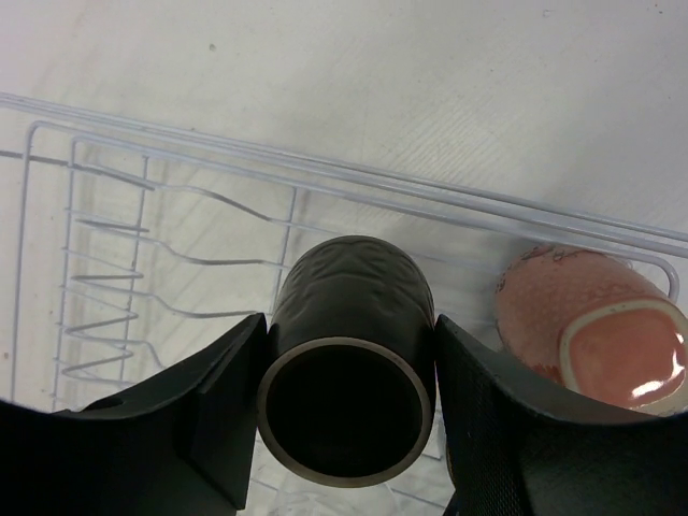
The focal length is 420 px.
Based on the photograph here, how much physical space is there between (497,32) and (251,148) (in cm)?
16.3

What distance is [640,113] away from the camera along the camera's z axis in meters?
0.219

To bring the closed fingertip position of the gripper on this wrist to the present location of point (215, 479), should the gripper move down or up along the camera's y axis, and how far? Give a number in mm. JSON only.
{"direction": "down", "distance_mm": 32}

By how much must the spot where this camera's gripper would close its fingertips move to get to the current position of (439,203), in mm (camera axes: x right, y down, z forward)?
(53, -54, 102)

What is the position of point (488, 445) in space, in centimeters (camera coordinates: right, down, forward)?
(2.9, 3.9, 9.0)

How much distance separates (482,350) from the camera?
0.362ft

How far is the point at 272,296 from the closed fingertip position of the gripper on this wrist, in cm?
14.9

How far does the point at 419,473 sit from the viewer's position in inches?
10.92

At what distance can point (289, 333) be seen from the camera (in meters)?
0.122

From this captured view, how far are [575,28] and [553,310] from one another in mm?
161

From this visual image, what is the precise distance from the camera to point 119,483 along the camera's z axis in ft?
0.197

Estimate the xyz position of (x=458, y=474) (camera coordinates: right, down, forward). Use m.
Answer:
(0.030, 0.059, 0.118)

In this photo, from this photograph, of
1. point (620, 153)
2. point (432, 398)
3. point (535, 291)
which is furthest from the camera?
point (620, 153)

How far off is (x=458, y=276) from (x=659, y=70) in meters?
0.148

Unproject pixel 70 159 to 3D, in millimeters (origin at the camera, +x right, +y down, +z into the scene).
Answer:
(-215, -80, 318)

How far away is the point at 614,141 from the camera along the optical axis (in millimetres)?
224

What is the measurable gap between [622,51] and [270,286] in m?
0.244

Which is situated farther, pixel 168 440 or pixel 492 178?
pixel 492 178

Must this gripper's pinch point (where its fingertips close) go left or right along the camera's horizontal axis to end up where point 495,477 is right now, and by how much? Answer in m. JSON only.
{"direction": "right", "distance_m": 0.031}

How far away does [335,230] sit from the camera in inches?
10.68

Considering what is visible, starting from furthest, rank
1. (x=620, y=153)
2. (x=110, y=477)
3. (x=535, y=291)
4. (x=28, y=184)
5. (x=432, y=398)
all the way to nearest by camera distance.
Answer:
1. (x=28, y=184)
2. (x=620, y=153)
3. (x=535, y=291)
4. (x=432, y=398)
5. (x=110, y=477)

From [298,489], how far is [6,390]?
0.282 metres

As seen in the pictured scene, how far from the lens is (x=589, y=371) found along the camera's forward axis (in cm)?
14.4

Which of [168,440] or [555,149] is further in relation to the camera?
[555,149]

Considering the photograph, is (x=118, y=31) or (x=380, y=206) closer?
(x=380, y=206)

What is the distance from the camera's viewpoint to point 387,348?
11.3 cm

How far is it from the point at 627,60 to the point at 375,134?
0.452 ft
